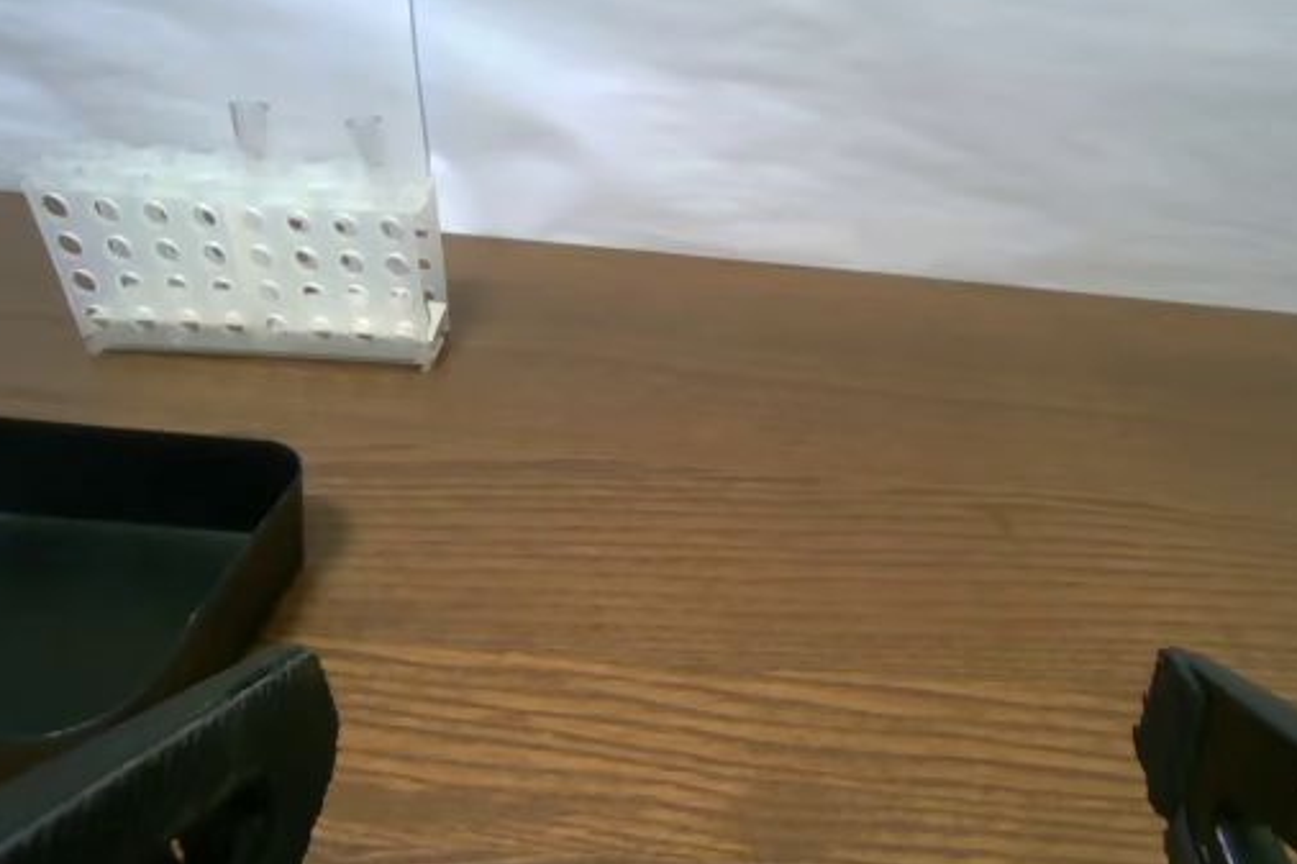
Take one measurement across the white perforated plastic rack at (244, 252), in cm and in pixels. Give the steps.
True size ≈ 19.3 cm
Edges: (40, 221), (440, 240)
Size in pixels = √((440 − 40)² + (240 − 221)²) = 400 px
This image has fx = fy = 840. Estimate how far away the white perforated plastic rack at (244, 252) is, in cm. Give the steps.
Distance from the camera = focal length × true size / size in pixels = 840 × 19.3 / 400 = 40.5 cm
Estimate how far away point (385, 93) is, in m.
0.556
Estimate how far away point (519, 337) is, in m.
0.502
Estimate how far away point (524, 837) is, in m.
0.251
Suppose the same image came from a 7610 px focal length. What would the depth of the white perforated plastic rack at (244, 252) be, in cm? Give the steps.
Distance from the camera = focal length × true size / size in pixels = 7610 × 19.3 / 400 = 367.2 cm
